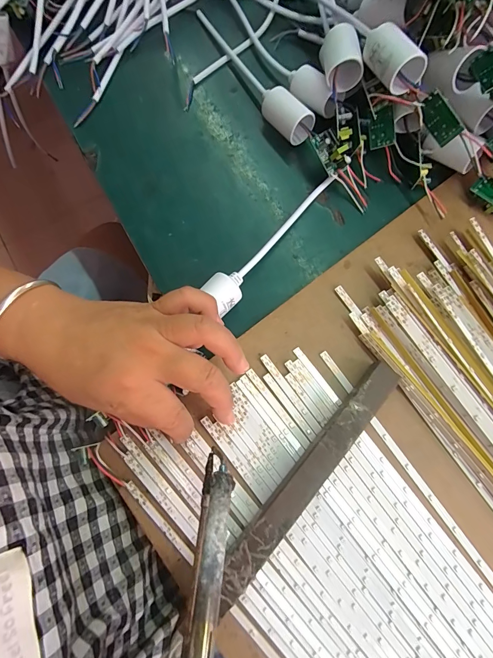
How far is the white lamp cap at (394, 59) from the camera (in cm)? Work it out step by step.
Edges: (370, 30), (418, 85)
True span ≈ 5.4 cm
Span in the image = √((418 - 370)² + (85 - 30)²) = 73 px
Focal length ≈ 330 px
Depth = focal length × true span / span in the image = 330 × 5.4 / 73 = 24.4 cm
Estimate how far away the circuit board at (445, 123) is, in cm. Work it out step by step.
Edges: (424, 99), (454, 138)
True span ≈ 3.8 cm
Span in the image = √((454 - 424)² + (138 - 99)²) = 49 px
Depth = focal length × true span / span in the image = 330 × 3.8 / 49 = 25.6 cm
